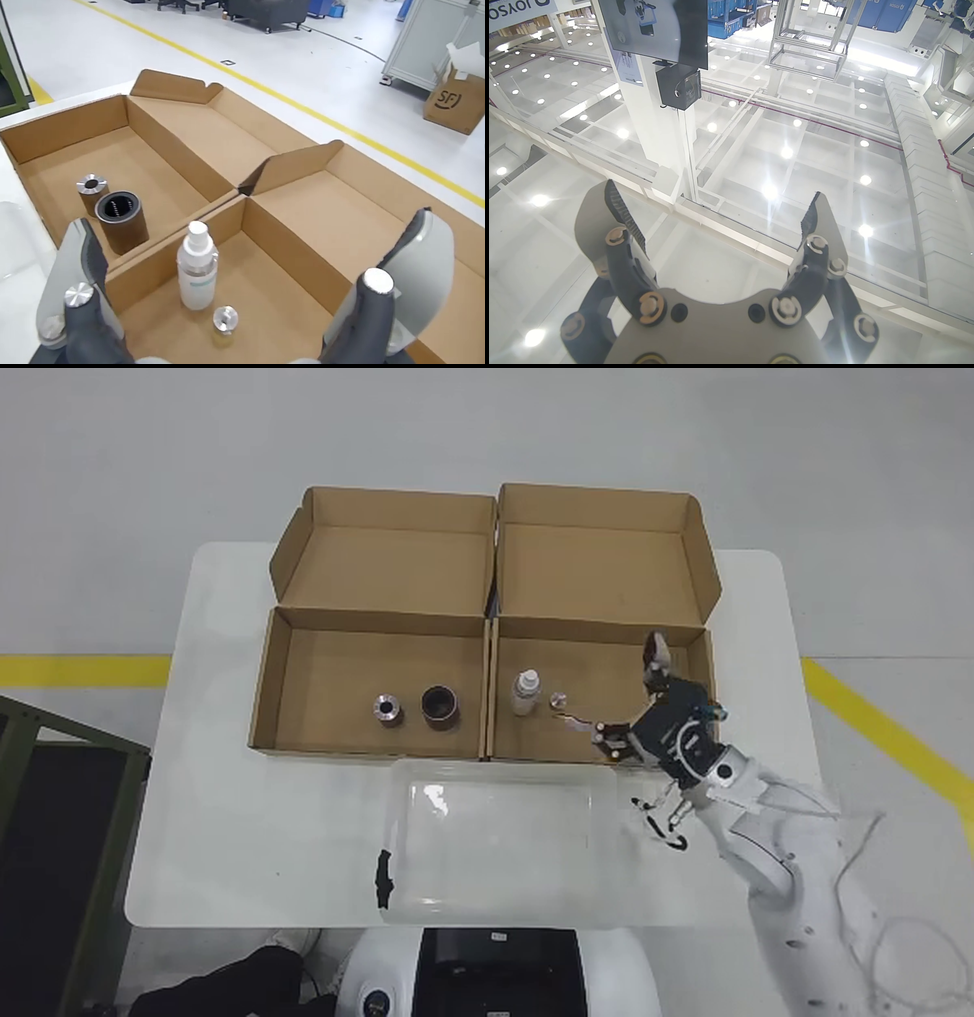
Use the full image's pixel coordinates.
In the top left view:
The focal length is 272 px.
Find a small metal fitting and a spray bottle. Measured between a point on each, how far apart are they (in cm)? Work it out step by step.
Small metal fitting: at (226, 318), depth: about 26.2 cm
Spray bottle: at (197, 275), depth: about 25.1 cm
Difference across the image: about 5.4 cm
Depth difference = 26.2 - 25.1 = 1.1 cm
Distance = sqrt(difference across the image^2 + depth difference^2) = sqrt(5.4^2 + 1.1^2) = 5.5 cm
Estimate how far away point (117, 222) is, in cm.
30.0
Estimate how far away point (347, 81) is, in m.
2.367
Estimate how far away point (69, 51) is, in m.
2.293
